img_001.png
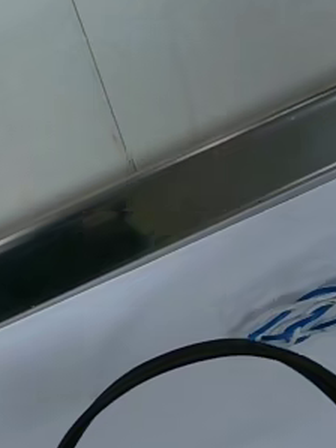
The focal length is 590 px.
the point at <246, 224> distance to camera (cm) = 12.9
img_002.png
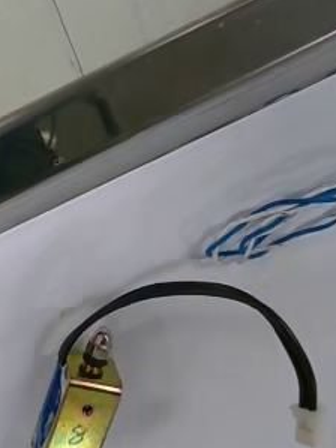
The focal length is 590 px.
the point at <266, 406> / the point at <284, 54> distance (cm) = 9.6
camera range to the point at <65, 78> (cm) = 12.6
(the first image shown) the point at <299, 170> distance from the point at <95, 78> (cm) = 4.6
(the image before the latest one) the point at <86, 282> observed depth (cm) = 12.1
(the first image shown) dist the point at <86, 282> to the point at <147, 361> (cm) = 2.4
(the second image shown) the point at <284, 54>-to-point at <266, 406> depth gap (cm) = 5.6
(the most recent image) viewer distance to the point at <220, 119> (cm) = 13.6
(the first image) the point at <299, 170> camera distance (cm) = 12.9
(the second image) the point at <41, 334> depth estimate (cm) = 13.8
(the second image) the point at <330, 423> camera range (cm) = 16.9
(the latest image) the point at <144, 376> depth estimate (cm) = 14.9
